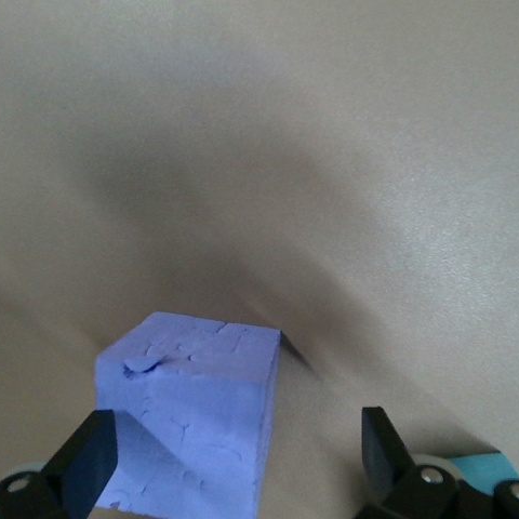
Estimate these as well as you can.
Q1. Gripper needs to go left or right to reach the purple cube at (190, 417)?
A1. Left

